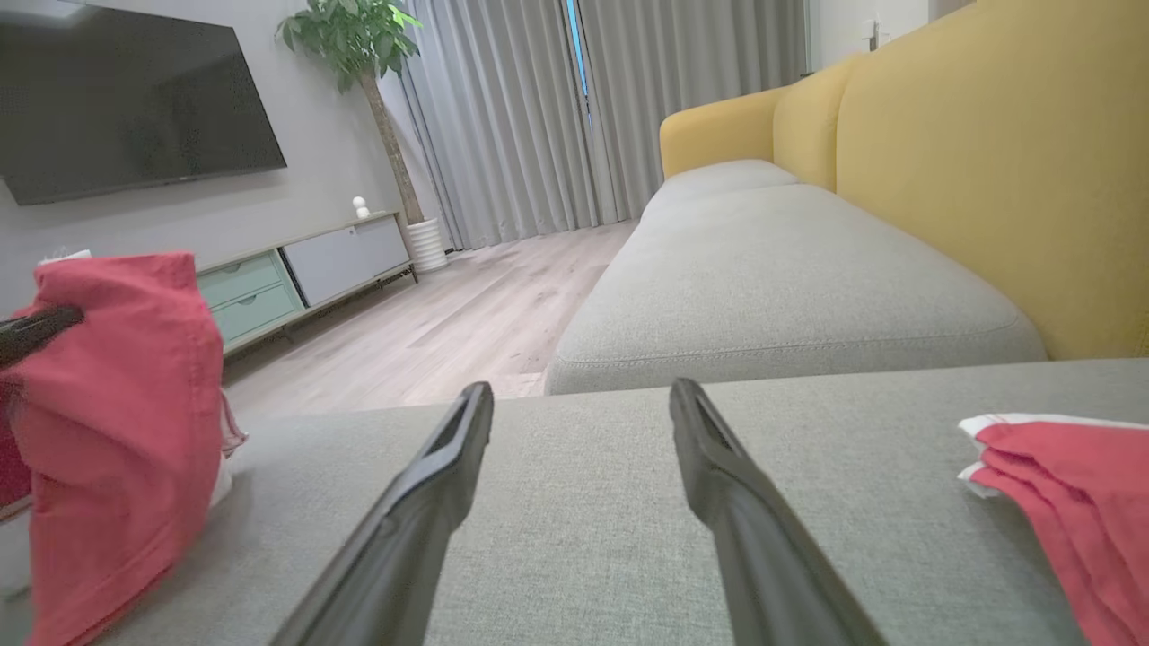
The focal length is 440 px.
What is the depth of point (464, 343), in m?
1.713
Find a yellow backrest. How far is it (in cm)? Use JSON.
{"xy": [995, 110], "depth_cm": 52.1}
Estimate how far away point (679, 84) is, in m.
3.018
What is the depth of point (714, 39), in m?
2.851
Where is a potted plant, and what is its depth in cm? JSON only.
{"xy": [345, 30], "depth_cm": 260.4}
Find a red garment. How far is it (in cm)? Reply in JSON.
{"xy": [113, 405], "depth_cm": 23.8}
